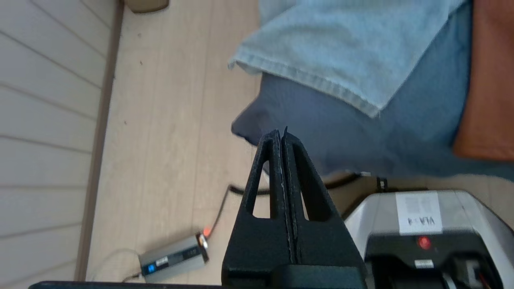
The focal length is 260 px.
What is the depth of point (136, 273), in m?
1.04
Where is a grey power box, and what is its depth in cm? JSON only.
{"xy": [172, 260], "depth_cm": 94.4}
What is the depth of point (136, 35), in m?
1.28
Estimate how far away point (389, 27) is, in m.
0.34
